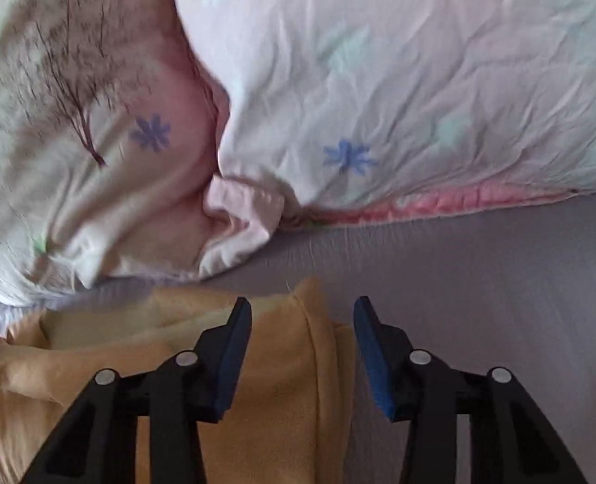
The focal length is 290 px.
Quick check: how far is the point at <363, 197> from the point at <178, 104>, in inches? Don't use digits.
five inches
From the camera's point of view, which is nearer: the point at <138, 312> or the point at <325, 94>?
the point at <325, 94>
Work out how far the point at <138, 312> is from the point at <332, 158>. I need it in inches. Don't use digits.
seven inches
The point at <205, 140> is it farther from camera than the point at <187, 27>? Write 1 for yes and 0 for no.
1
what depth is the point at <178, 104> at
I need it in inches. Don't use digits.
five inches
Judging from the image, how far is the point at <187, 27> from the point at <205, 140>, in inches? Don't use digits.
three inches
the depth at the point at <332, 158>, in inches? Don't use digits.
five inches
